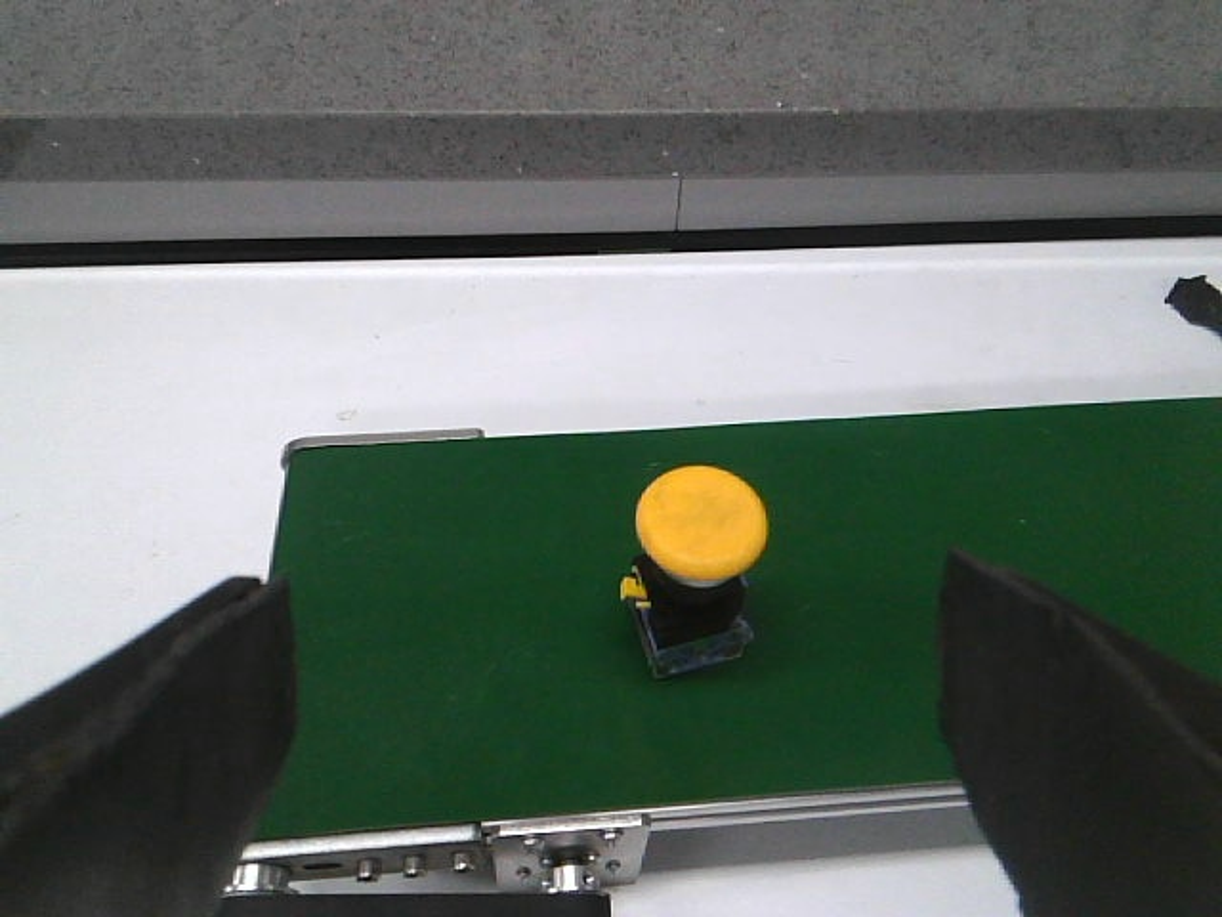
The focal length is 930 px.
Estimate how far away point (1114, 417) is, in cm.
39.1
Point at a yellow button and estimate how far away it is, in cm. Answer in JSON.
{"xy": [701, 520], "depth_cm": 27.1}
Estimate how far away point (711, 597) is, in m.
0.289
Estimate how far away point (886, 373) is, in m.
0.497
